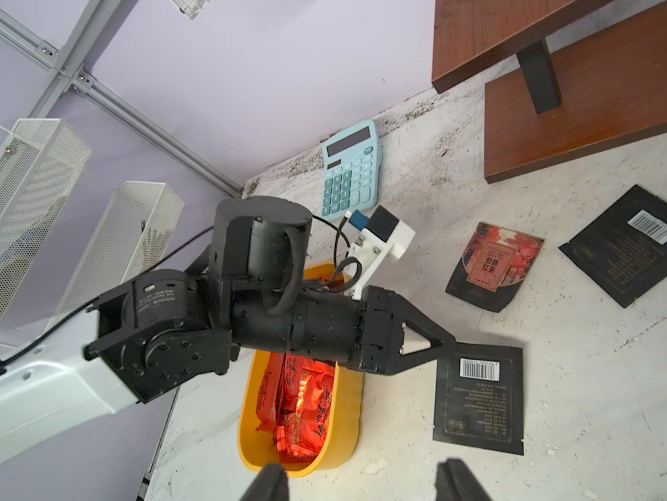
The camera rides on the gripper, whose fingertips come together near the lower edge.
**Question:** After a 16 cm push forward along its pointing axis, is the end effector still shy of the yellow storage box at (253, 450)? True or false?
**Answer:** true

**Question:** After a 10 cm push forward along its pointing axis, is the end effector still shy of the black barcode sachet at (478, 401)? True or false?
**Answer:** true

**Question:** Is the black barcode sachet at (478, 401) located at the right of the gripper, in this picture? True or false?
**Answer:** true

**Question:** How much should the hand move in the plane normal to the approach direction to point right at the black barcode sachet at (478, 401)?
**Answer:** 11.7 cm right and 17.4 cm down

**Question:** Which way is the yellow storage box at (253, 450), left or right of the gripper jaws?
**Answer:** left

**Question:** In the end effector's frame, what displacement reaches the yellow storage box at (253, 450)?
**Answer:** 13.6 cm left, 29.7 cm down and 24.9 cm forward

